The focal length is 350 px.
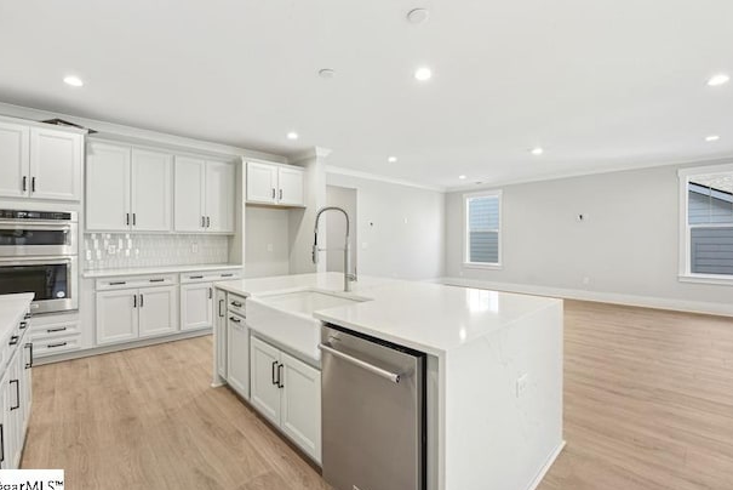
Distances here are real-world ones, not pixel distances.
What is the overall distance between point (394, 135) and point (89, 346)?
4.23 meters

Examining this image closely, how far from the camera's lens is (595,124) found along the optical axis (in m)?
4.07

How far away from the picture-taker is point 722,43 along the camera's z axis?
238 centimetres

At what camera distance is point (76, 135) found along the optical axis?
349 cm

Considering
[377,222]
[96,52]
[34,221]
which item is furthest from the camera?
[377,222]

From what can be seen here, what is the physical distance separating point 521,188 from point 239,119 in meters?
6.36

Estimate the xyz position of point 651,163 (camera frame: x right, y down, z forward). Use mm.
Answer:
(4923, -1419, 6037)

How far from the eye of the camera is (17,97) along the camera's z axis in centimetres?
322

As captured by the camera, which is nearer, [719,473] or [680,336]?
[719,473]

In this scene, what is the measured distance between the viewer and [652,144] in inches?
195

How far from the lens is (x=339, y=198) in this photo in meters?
7.38

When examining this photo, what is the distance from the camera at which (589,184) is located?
684 cm

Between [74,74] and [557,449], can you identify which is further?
[74,74]

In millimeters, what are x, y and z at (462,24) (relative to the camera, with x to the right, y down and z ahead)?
(595, -1371, 2144)

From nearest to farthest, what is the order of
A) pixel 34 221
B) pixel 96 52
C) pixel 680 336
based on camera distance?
pixel 96 52 → pixel 34 221 → pixel 680 336

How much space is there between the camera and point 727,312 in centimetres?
551

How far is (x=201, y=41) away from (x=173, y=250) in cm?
307

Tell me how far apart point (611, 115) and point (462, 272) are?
5683 millimetres

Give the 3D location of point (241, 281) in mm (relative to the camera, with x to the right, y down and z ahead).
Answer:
(-1075, 316, 2972)

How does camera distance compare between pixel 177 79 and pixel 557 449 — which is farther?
pixel 177 79

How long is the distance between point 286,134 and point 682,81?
4020 mm

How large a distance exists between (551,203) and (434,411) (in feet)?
24.0

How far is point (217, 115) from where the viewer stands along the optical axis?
12.3 ft
